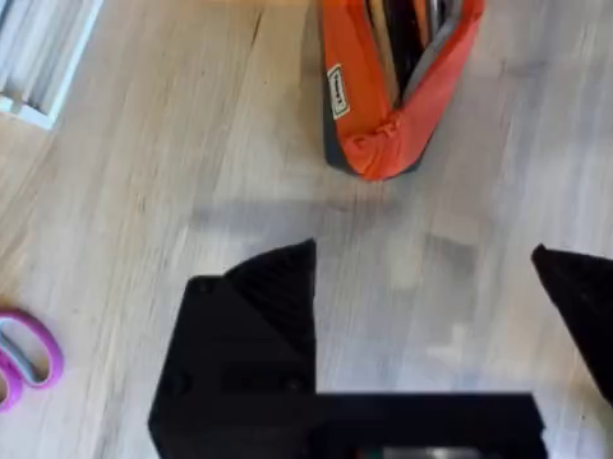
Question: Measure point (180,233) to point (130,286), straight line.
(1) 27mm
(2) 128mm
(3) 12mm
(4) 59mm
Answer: 4

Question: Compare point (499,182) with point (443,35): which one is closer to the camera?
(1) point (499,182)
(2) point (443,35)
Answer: 2

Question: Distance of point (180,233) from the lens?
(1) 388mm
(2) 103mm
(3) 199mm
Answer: 1

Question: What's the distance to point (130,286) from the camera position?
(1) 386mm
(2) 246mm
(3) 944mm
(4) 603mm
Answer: 1

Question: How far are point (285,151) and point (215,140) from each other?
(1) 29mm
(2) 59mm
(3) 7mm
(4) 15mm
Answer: 2

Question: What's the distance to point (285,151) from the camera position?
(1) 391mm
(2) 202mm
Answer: 1

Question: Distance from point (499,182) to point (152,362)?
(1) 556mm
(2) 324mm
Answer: 2

